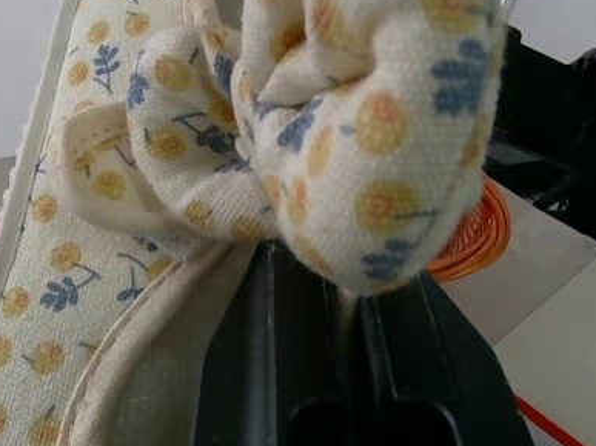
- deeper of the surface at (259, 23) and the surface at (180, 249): The surface at (180, 249).
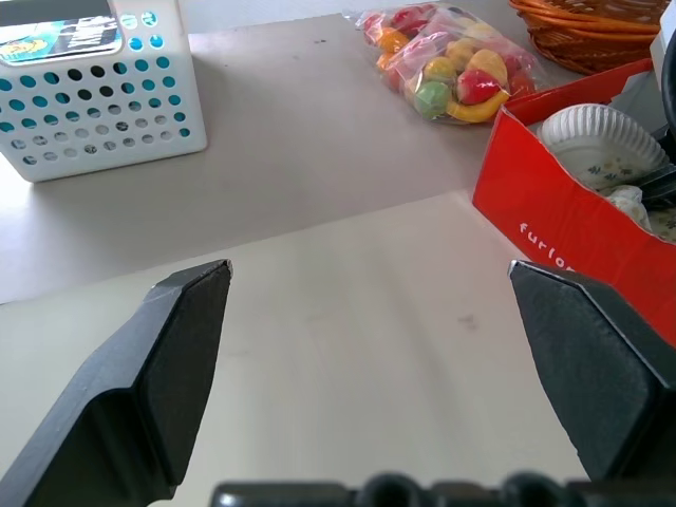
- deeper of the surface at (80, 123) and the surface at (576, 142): The surface at (80, 123).
